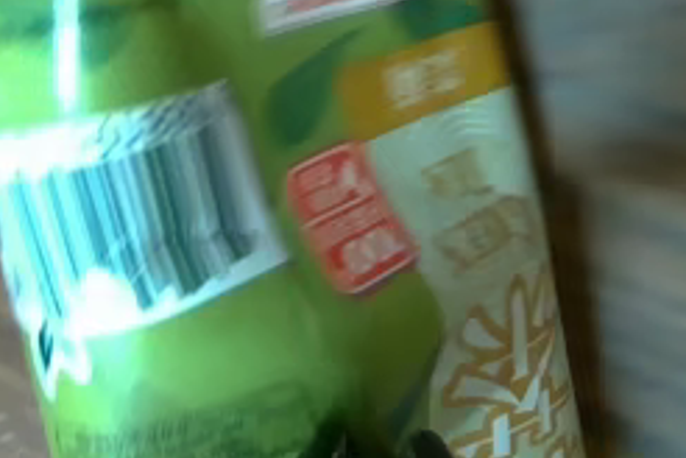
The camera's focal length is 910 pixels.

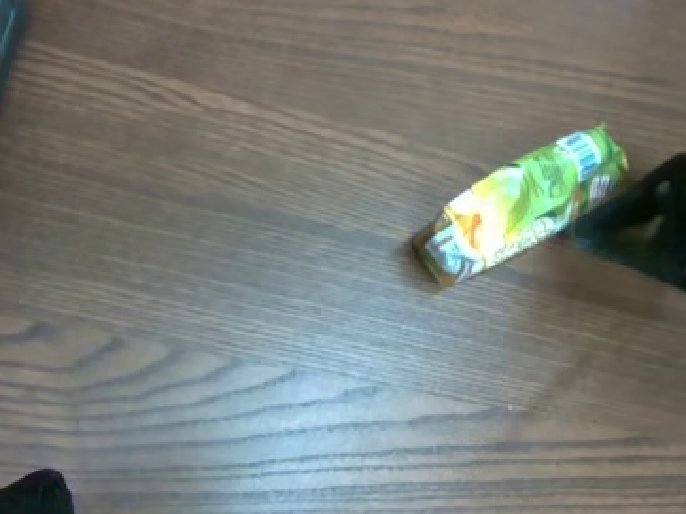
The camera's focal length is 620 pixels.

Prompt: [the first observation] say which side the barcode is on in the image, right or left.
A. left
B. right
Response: A

